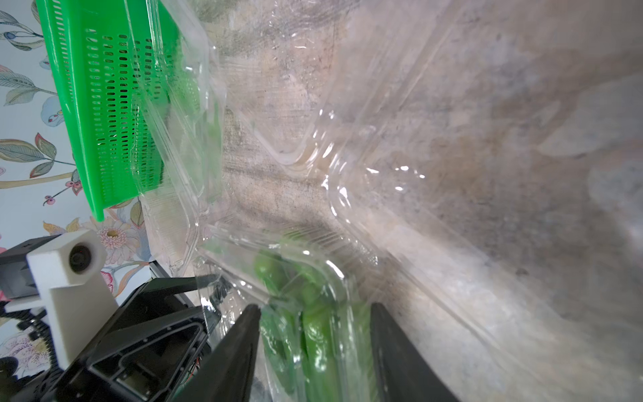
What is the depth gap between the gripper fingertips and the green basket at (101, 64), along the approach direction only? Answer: 0.198 m
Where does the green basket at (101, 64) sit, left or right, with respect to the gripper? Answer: Left
